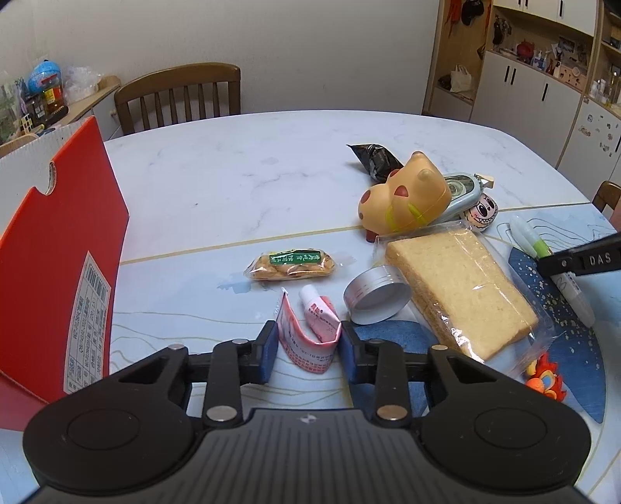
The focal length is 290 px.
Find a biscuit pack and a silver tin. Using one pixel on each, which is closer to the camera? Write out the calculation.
Biscuit pack: at (290, 265), depth: about 19.0 cm
Silver tin: at (377, 299), depth: about 16.0 cm
Depths: 16.0 < 19.0
Closer: silver tin
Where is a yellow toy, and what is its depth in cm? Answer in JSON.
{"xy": [406, 198], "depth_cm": 19.0}
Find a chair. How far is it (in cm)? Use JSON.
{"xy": [181, 76], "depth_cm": 77.8}
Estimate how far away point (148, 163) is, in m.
0.320
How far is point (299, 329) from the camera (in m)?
0.136
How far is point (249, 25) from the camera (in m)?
0.768
